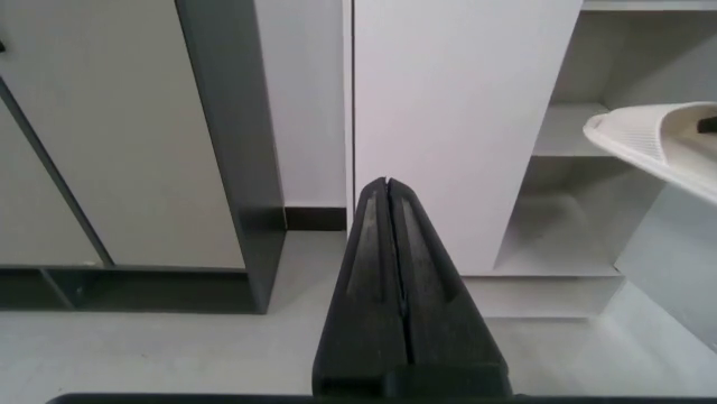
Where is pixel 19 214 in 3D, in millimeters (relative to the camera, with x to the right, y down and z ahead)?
(-529, 9, 571)

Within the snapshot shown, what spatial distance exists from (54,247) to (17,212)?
76 mm

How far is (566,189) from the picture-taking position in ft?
2.650

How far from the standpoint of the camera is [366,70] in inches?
16.32

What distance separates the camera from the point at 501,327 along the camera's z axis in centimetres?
72.4

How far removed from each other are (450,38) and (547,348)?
596mm

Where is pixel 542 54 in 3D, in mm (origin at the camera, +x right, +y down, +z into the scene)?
(204, -171, 405)

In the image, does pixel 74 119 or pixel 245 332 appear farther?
pixel 245 332

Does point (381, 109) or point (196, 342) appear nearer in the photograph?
point (381, 109)

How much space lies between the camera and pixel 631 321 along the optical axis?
0.736m

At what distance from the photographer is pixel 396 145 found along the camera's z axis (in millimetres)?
475

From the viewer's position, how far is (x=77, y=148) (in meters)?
0.491

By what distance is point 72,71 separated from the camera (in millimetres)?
427

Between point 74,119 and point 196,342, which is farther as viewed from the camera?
point 196,342

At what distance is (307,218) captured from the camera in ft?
2.937

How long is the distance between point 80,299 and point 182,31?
0.604 meters

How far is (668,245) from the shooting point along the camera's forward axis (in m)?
0.558

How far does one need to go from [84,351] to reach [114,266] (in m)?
0.177

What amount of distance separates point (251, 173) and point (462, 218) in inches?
13.83

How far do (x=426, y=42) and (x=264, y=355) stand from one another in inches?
22.43

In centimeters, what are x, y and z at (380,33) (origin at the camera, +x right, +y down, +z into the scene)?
(2.4, -18.7, 39.1)
